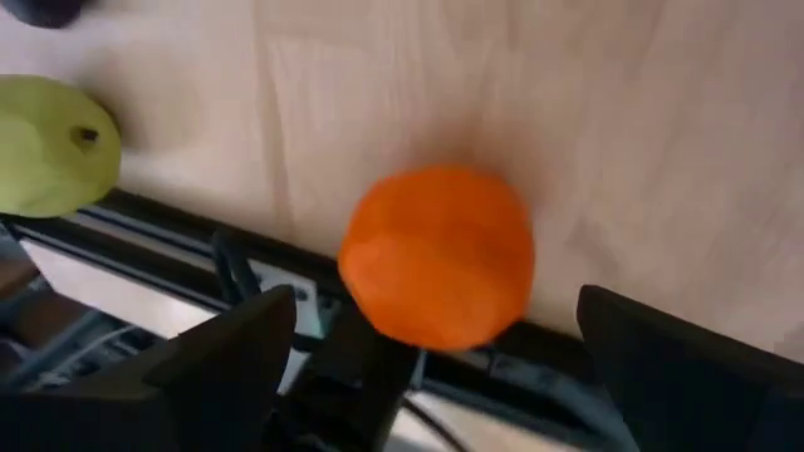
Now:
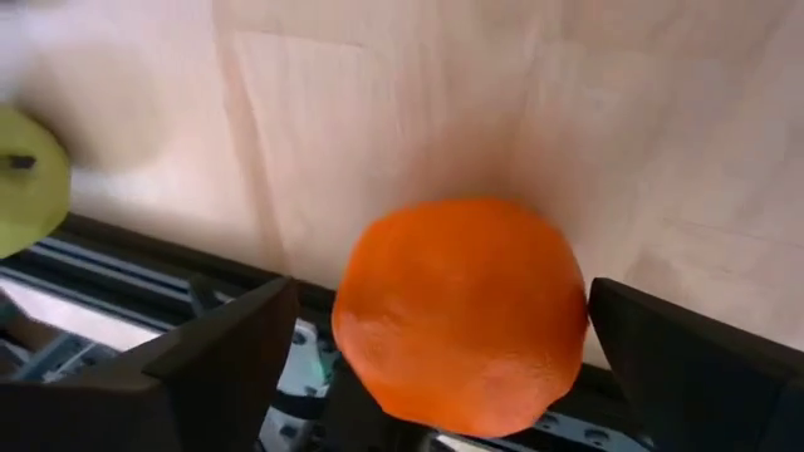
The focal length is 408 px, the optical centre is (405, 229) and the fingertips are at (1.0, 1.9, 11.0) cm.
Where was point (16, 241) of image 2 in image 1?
[77, 200]
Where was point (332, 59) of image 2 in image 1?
[343, 59]
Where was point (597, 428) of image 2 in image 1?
[549, 373]
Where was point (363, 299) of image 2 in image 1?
[365, 238]
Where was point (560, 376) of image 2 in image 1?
[513, 297]
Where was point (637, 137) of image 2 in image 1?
[566, 124]
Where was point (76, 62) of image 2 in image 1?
[138, 58]
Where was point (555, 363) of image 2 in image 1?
[509, 287]
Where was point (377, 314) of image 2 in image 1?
[377, 247]
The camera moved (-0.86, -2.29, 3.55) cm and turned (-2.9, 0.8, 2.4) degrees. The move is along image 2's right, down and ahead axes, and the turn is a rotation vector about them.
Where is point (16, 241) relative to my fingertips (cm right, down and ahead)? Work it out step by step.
Same point in image 1: (77, 200)
Lens distortion: small
With the camera's turn undone = (77, 200) rotated by (2.9, -0.8, -2.4) degrees = (65, 193)
Shift in x = 65 - 16 = 49 px
Pixels from centre = 65 - 405 = -340 px
Depth = (focal length · move right - pixels from centre · move ahead) / shift = (408 · (-0.86) - (-340) · 3.55) / 49 = (-350.88 - (-1207)) / 49 = 856.12 / 49 = 17.5 cm
Right of the camera ≈ -16.9 cm
Down from the camera ≈ 0.5 cm
Offset = (right, down, depth) - fingertips = (-16.9, 0.5, 17.5) - (1.0, 1.9, 11.0) = (-17.9, -1.4, 6.5) cm
If I closed now, would that point be between the fingertips? no
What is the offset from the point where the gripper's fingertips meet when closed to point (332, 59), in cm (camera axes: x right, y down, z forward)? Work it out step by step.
Same point in image 1: (343, 59)
Lens distortion: small
With the camera's turn undone = (343, 59) rotated by (2.9, -0.8, -2.4) degrees = (328, 37)
Shift in y = 37 - 59 = -22 px
Pixels from centre = 37 - 229 = -192 px
Depth = (focal length · move down - pixels from centre · move ahead) / shift = (408 · (-2.29) - (-192) · 3.55) / (-22) = (-934.32 - (-681.6)) / (-22) = -252.72 / (-22) = 11.5 cm
Right of the camera = (x - centre x) · depth / focal length = (332 - 405) · 11.5 / 408 = -2.1 cm
Down from the camera = (y - centre y) · depth / focal length = (59 - 229) · 11.5 / 408 = -4.8 cm
Offset = (right, down, depth) - fingertips = (-2.1, -4.8, 11.5) - (1.0, 1.9, 11.0) = (-3.1, -6.7, 0.5) cm
If I closed now, would that point be between the fingertips? no
